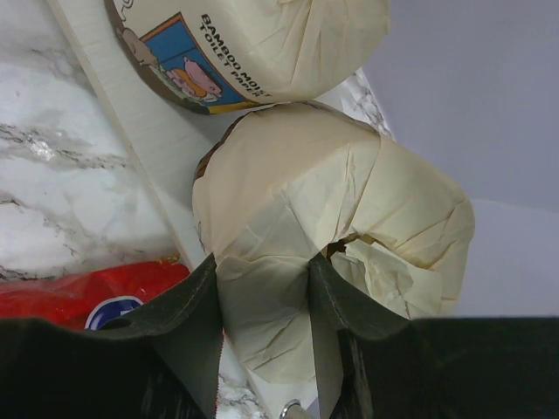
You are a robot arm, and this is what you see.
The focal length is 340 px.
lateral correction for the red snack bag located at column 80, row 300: left 12.8 cm
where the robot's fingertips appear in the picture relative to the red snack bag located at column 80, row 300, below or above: above
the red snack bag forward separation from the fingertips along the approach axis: 2.0 cm
